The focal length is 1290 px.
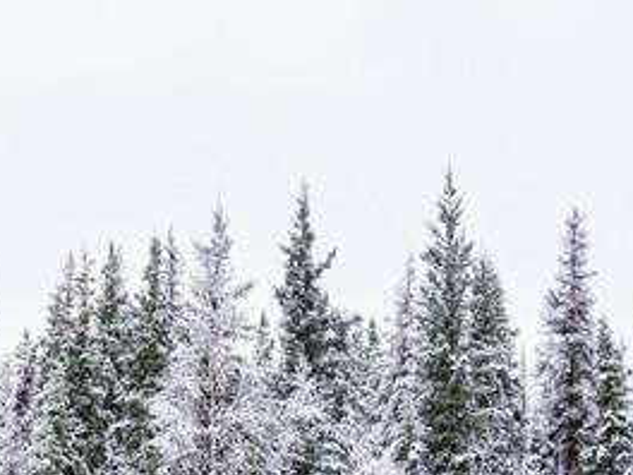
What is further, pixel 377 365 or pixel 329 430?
pixel 377 365

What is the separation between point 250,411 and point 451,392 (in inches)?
445

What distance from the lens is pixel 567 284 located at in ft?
156

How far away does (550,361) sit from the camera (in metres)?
48.1

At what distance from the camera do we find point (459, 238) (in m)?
43.7

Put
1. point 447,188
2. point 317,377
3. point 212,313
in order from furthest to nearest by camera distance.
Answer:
1. point 447,188
2. point 317,377
3. point 212,313

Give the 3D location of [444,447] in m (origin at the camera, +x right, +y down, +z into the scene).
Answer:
(3.87, 6.36, 39.37)

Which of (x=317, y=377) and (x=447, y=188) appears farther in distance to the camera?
(x=447, y=188)

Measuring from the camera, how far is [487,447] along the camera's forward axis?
134ft

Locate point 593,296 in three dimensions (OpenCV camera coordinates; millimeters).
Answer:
(9964, 2154, 47777)

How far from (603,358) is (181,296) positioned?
1923cm

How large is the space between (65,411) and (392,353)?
18811 millimetres

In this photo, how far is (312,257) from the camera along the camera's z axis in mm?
39387

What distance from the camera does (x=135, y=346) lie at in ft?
140

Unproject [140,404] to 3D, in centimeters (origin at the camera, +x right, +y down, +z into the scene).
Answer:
(-509, 482, 3699)

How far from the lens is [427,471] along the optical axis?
3797 centimetres

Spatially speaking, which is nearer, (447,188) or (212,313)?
(212,313)

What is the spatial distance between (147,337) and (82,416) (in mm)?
3491

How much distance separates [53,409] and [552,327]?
19.6m

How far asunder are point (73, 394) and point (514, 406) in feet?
65.7

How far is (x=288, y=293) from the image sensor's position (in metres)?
38.6

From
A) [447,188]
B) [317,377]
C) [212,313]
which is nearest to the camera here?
[212,313]

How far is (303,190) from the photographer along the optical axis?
42.0 meters
